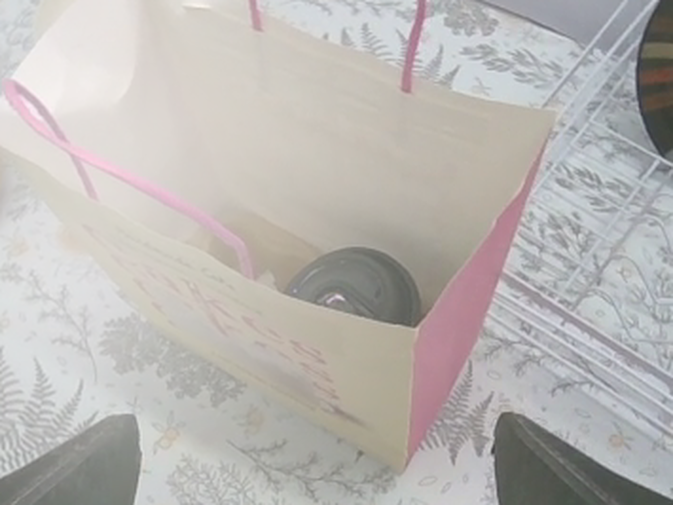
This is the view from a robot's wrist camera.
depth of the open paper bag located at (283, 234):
0.542 m.
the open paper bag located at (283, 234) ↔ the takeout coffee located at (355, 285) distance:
0.128 m.
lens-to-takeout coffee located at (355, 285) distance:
0.428 m.
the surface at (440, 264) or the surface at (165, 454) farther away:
The surface at (165, 454).
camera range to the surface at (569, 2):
0.678 m.
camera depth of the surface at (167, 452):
0.514 m.
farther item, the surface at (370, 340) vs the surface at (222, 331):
The surface at (222, 331).
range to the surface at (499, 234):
0.312 m.
